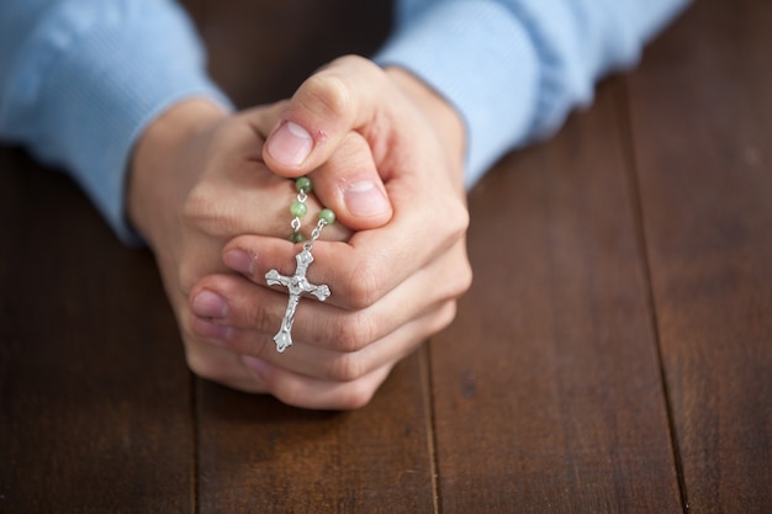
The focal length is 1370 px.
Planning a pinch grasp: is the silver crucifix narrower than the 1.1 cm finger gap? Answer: No
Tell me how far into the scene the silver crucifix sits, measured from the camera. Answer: Roughly 49.6 cm
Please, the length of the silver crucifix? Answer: Roughly 3.9 cm
